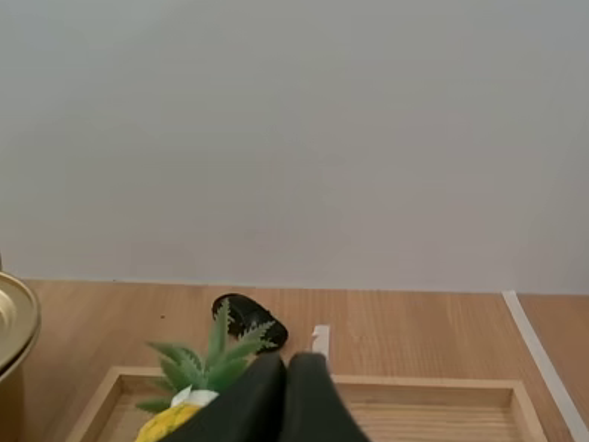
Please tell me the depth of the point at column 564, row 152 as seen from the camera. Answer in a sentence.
Measured from the camera, the point at column 564, row 152 is 44.4 cm away.
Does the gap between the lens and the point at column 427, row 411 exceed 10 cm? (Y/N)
Y.
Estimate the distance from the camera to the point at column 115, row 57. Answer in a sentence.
The point at column 115, row 57 lies at roughly 44.8 cm from the camera.
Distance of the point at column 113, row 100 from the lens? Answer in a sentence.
The estimated depth of the point at column 113, row 100 from the camera is 46.2 cm.
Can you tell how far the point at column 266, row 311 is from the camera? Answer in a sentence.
The distance between the camera and the point at column 266, row 311 comes out to 43.9 cm.
